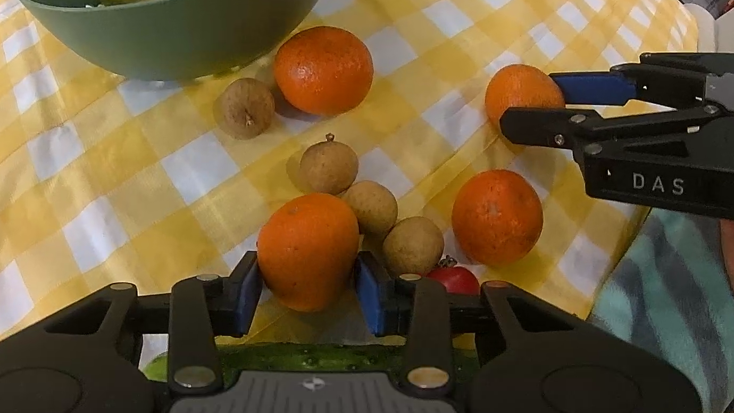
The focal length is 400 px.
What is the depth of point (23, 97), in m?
0.20
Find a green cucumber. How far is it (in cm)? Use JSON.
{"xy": [301, 360], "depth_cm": 12.3}
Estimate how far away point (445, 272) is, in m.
0.15
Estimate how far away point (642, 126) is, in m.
0.11
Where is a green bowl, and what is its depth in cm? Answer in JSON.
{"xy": [184, 41], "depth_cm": 15.3}
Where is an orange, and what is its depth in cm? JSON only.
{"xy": [306, 248], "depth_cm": 12.8}
